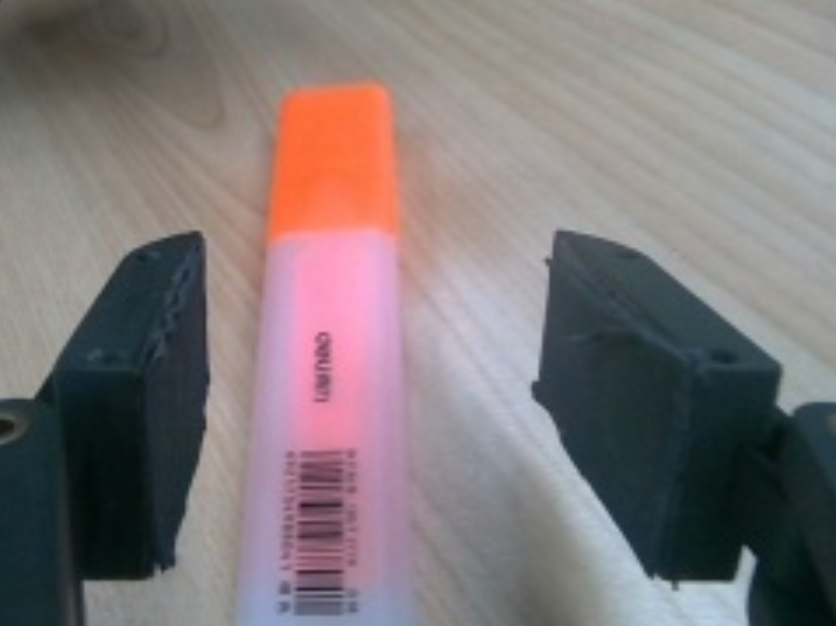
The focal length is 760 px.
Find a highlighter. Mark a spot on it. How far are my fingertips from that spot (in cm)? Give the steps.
Where the fingertips would meet: pixel (373, 291), depth ≈ 11.2 cm
Highlighter: pixel (327, 407), depth ≈ 11.7 cm
Ahead = object depth − fingertip depth = 11.7 − 11.2 = 0.5 cm
Right of the fingertips ≈ -0.7 cm
Down from the fingertips ≈ 1.8 cm
Straight-line distance = √(ahead² + right² + down²) = √(0.5² + (-0.7)² + 1.8²) = 2.0 cm
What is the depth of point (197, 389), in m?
0.09
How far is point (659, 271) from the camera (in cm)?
8.6
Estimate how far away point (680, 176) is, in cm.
15.3
